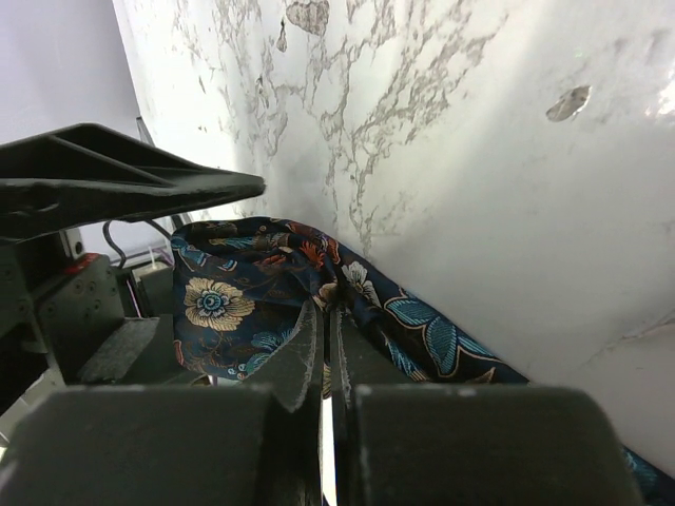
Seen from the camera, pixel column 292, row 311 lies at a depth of 148 millimeters.
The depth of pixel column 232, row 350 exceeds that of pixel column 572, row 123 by 89 millimeters.
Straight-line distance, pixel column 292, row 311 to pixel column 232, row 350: 28 millimeters.
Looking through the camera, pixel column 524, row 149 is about 72 millimeters away.
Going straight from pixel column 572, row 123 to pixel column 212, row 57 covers 198 millimeters.
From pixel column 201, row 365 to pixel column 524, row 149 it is 134 millimeters.
